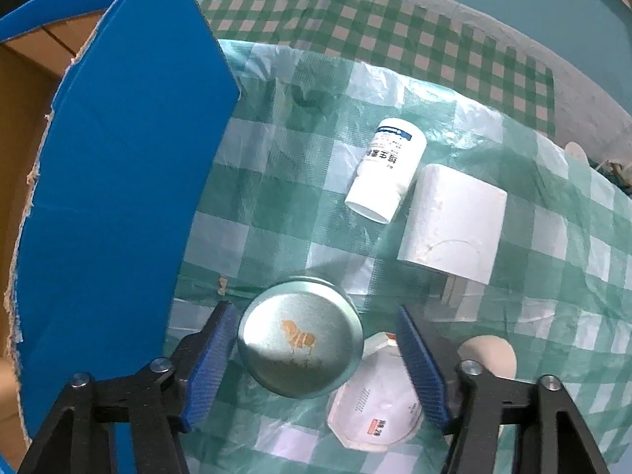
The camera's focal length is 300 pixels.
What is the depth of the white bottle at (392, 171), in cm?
13.9
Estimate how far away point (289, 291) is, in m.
0.095
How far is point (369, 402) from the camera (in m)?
0.128
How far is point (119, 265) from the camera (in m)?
0.097
